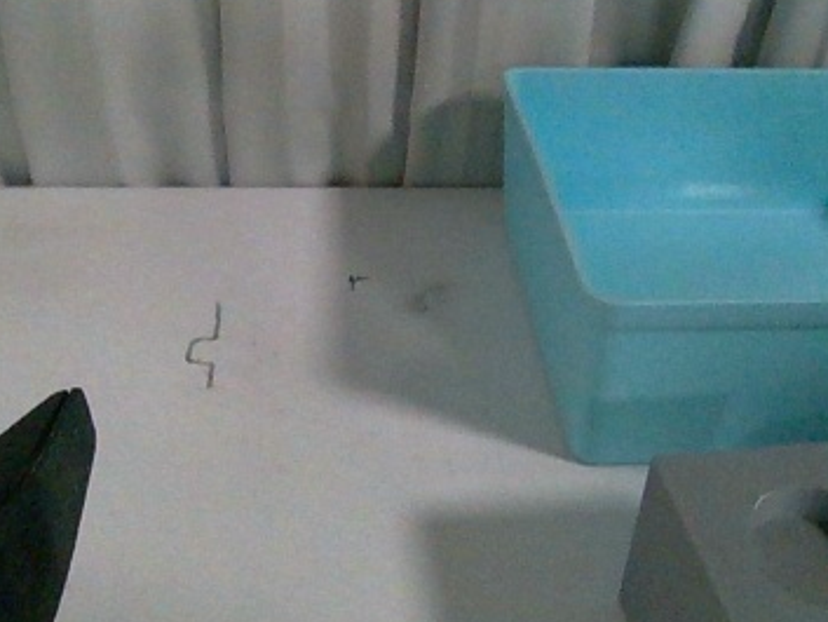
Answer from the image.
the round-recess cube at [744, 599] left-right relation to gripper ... right
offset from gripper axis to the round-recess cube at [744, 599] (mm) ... 104 to the right, 172 down
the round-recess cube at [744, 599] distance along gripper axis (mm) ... 104
